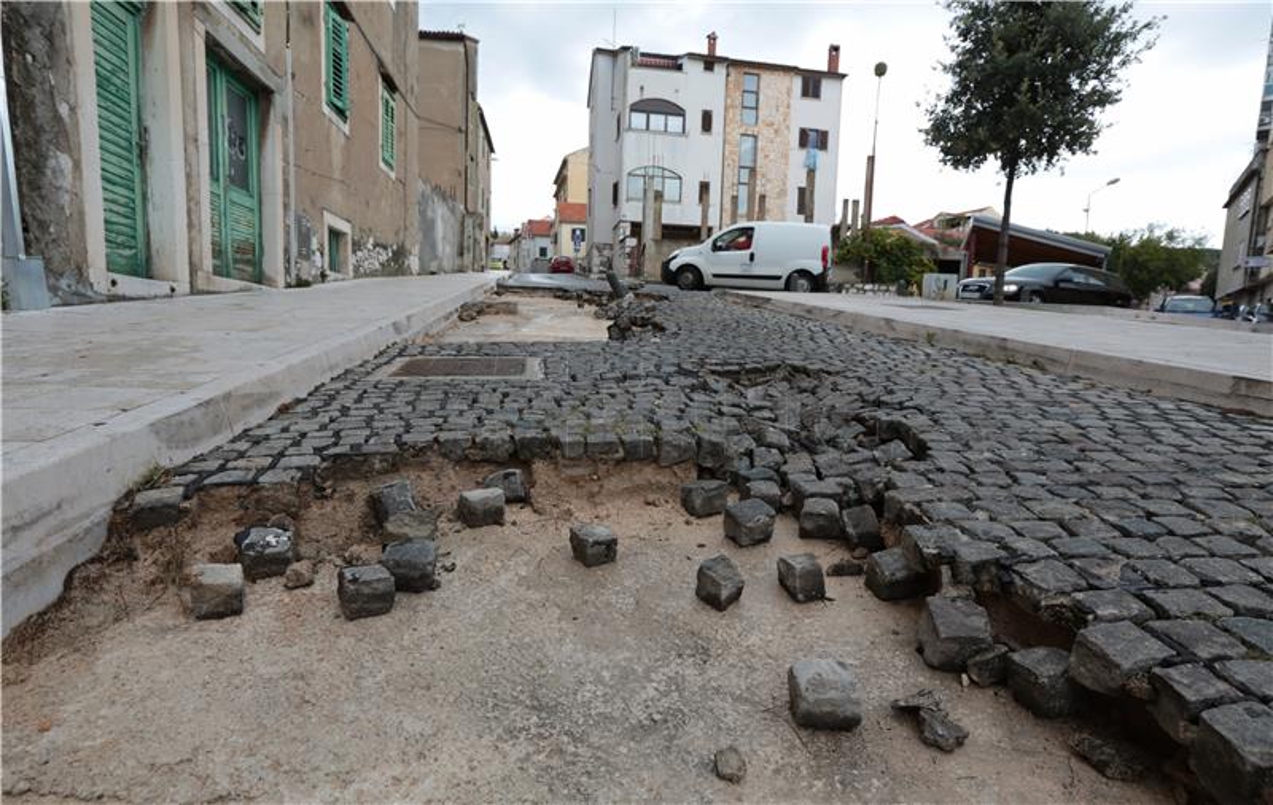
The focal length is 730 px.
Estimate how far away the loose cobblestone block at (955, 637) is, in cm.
183.2
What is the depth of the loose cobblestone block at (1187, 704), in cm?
142.6
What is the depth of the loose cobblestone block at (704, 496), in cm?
275.8
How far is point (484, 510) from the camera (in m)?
2.549
